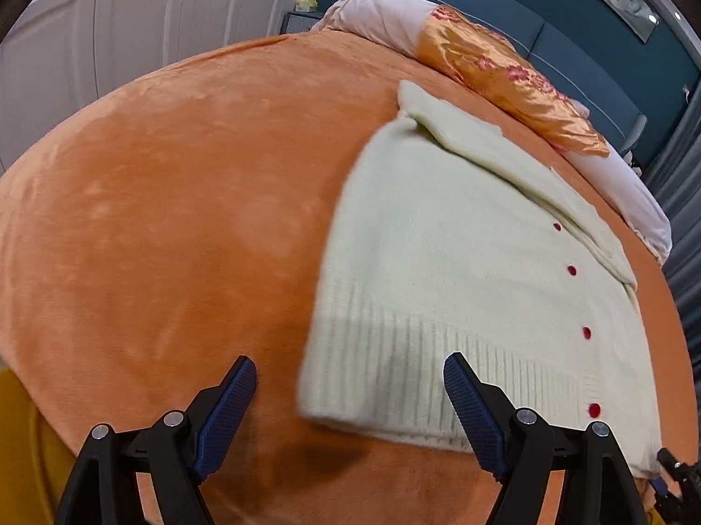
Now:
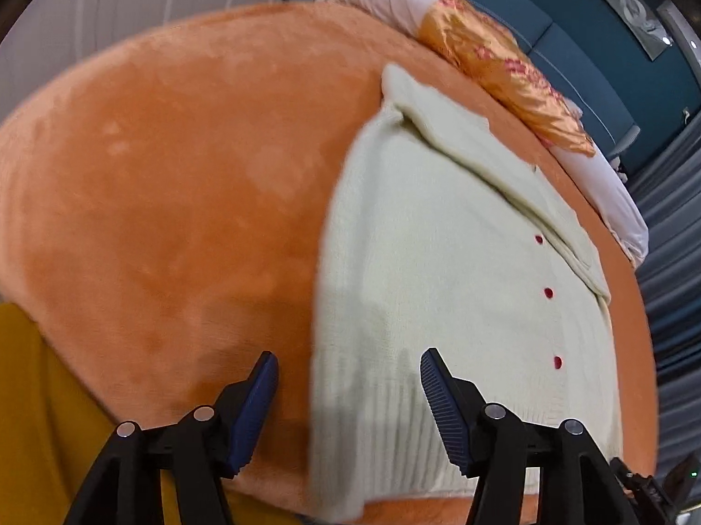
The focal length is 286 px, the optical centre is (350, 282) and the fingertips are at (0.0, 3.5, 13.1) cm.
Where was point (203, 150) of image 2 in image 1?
[188, 205]
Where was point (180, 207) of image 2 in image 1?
[162, 272]
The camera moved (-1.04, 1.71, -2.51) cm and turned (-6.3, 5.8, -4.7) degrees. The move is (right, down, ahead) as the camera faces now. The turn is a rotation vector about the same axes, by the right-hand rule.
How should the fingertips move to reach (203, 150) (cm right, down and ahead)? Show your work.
Match in image 1: (188, 205)
Lens distortion: large, but it mostly cancels out here
Without the rotation = (188, 205) rotated by (6.3, -5.8, 4.7) degrees = (149, 148)
Disparity in x = 149 - 203 = -54 px
Pixels from centre = 149 - 350 = -201 px
Depth = (focal length · move right - pixels from centre · move ahead) / disparity = (286 · (-1.04) - (-201) · (-2.51)) / (-54) = (-297.44 - 504.51) / (-54) = -801.95 / (-54) = 14.9 cm
Right of the camera ≈ -9.3 cm
Down from the camera ≈ -8.3 cm
From the fingertips = (right, down, depth) - fingertips = (-9.3, -8.3, 14.9) - (0.0, 3.5, 13.1) = (-9.3, -11.8, 1.8) cm
If I closed now, would that point be between the fingertips? no
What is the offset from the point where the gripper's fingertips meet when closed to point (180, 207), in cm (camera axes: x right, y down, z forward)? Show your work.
Match in image 1: (162, 272)
Lens distortion: large, but it mostly cancels out here
Without the rotation = (162, 272) rotated by (6.3, -5.8, 4.7) degrees = (117, 220)
Disparity in x = 117 - 180 = -63 px
Pixels from centre = 117 - 350 = -233 px
Depth = (focal length · move right - pixels from centre · move ahead) / disparity = (286 · (-1.04) - (-233) · (-2.51)) / (-63) = (-297.44 - 584.83) / (-63) = -882.27 / (-63) = 14.0 cm
Right of the camera ≈ -9.8 cm
Down from the camera ≈ -4.4 cm
From the fingertips = (right, down, depth) - fingertips = (-9.8, -4.4, 14.0) - (0.0, 3.5, 13.1) = (-9.8, -7.9, 0.9) cm
If I closed now, would that point be between the fingertips? no
